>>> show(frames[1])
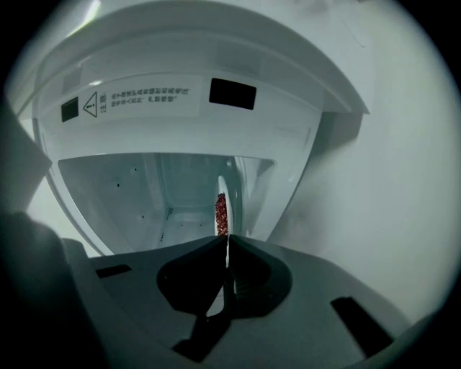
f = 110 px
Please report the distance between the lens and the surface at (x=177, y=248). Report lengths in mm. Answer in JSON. {"value_mm": 67}
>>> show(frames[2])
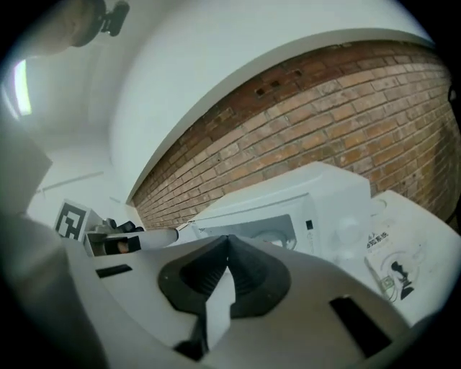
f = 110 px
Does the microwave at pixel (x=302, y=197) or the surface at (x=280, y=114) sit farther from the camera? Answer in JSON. {"value": "surface at (x=280, y=114)"}
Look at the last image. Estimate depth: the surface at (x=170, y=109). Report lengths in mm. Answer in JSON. {"value_mm": 447}
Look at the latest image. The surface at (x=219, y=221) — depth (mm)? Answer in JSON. {"value_mm": 277}
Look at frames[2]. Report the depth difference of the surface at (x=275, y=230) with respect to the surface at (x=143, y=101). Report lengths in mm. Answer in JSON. {"value_mm": -116}
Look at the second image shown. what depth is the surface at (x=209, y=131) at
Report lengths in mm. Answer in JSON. {"value_mm": 546}
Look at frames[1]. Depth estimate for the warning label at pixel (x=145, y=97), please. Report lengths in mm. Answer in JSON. {"value_mm": 34}
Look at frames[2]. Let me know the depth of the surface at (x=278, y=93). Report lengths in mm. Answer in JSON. {"value_mm": 360}
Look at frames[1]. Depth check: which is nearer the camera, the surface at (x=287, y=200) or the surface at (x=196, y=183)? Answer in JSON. {"value": "surface at (x=287, y=200)"}
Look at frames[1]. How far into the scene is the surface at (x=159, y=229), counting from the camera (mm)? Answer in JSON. {"value_mm": 278}
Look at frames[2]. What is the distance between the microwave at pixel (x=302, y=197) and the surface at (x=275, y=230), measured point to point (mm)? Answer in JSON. {"value_mm": 299}
